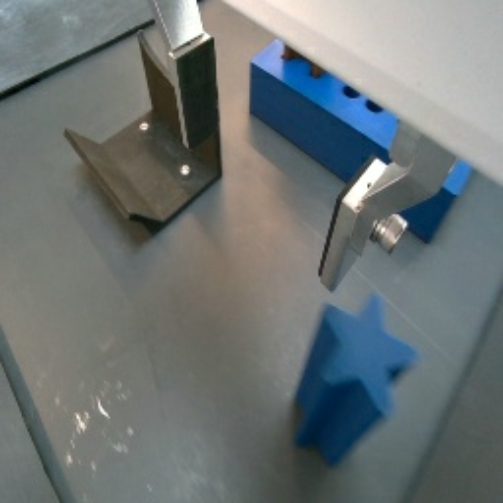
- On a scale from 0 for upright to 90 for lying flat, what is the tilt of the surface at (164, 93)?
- 1 degree
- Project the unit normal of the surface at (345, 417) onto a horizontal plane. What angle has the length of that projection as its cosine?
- 1 degree
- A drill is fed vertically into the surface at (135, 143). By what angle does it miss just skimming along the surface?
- 89 degrees
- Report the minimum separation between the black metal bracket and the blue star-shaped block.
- 8.3 centimetres
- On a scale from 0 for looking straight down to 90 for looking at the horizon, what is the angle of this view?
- 36 degrees
